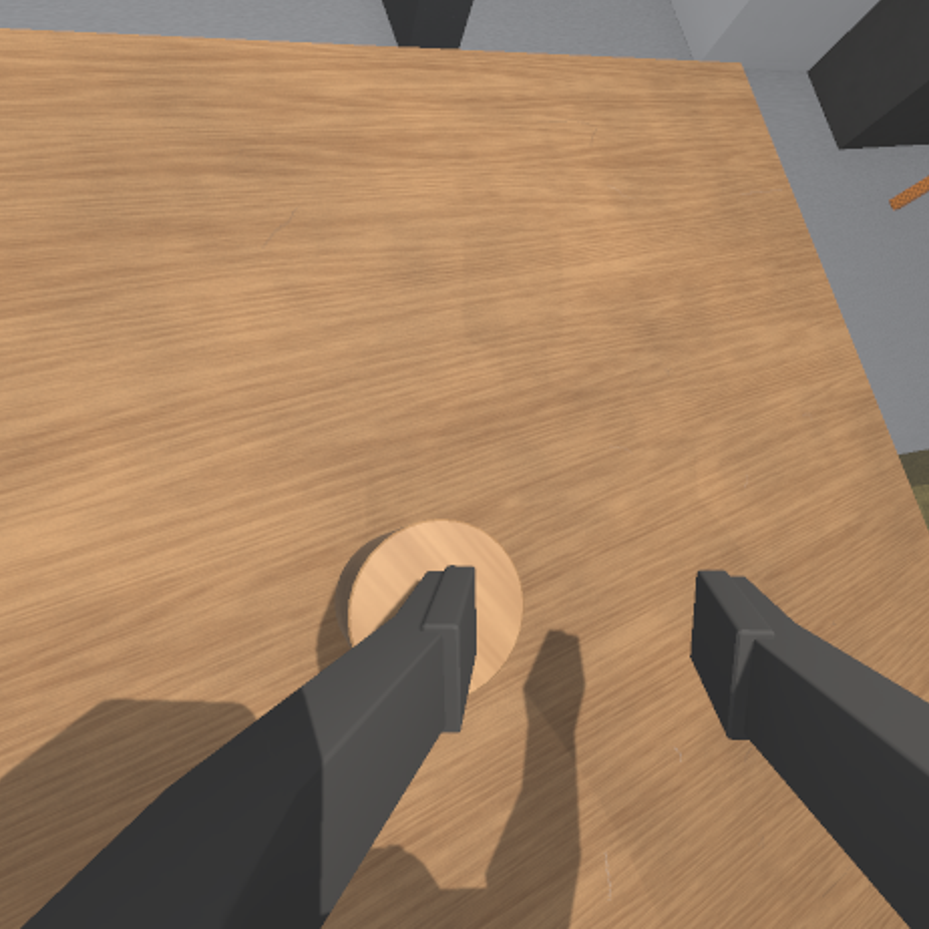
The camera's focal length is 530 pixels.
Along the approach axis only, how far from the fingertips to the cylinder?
6mm

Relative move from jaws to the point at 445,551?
31mm to the left / 9mm up / 11mm forward

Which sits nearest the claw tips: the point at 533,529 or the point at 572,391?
the point at 533,529

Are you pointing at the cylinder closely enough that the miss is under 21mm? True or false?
false

